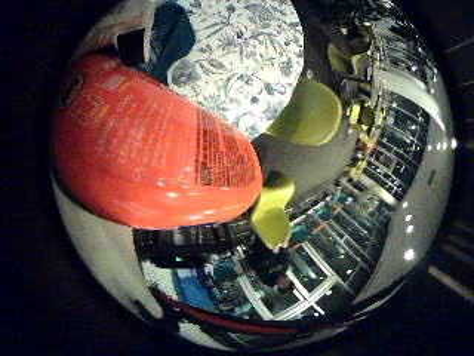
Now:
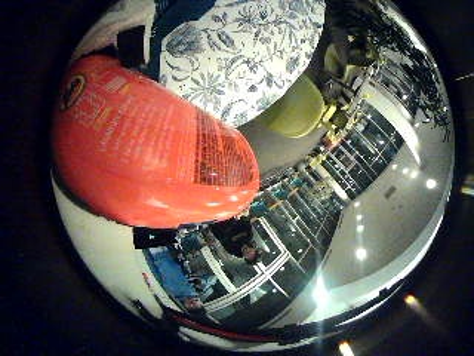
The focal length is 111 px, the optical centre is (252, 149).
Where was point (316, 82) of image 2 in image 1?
[330, 85]
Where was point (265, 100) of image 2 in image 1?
[272, 108]
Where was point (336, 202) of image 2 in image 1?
[386, 210]
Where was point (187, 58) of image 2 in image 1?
[189, 86]
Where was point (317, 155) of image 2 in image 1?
[357, 163]
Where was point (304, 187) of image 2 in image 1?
[350, 203]
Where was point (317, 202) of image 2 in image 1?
[366, 215]
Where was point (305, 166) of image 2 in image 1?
[347, 179]
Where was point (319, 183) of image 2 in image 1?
[364, 194]
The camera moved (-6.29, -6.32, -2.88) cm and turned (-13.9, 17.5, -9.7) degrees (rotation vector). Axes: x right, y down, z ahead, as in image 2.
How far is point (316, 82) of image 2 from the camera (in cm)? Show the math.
Same point in image 1: (330, 85)
Lens distortion: too large to triangulate
Estimated depth ≈ 177.8 cm
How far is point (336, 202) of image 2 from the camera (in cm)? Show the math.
Same point in image 1: (386, 210)
Lens distortion: too large to triangulate
Estimated depth ≈ 374.5 cm
